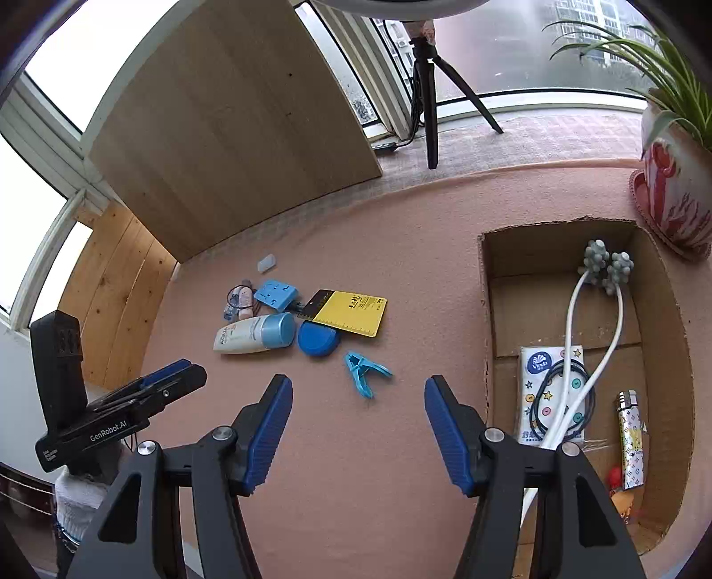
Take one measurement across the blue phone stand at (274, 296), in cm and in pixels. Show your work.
True size ≈ 3.7 cm
Opposite edges: (269, 307), (282, 282)
Apparent size = sqrt((282 - 269)^2 + (307 - 282)^2) = 28 px
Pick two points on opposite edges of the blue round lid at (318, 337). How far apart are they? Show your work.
True size ≈ 3.6 cm
Opposite edges: (313, 358), (322, 325)
Apparent size = sqrt((322 - 313)^2 + (358 - 325)^2) = 34 px
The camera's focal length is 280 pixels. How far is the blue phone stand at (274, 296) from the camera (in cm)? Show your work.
Distance from the camera = focal length * true size / apparent size = 280 * 3.7 / 28 = 37.0 cm
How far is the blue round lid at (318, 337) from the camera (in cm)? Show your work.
Distance from the camera = focal length * true size / apparent size = 280 * 3.6 / 34 = 29.6 cm
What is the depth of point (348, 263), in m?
0.329
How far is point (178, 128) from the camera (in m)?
0.313
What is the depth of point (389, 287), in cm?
28.9
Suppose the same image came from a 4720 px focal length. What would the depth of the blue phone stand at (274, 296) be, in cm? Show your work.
Distance from the camera = focal length * true size / apparent size = 4720 * 3.7 / 28 = 623.7 cm
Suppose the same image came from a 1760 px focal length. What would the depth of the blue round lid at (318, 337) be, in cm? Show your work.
Distance from the camera = focal length * true size / apparent size = 1760 * 3.6 / 34 = 186.4 cm
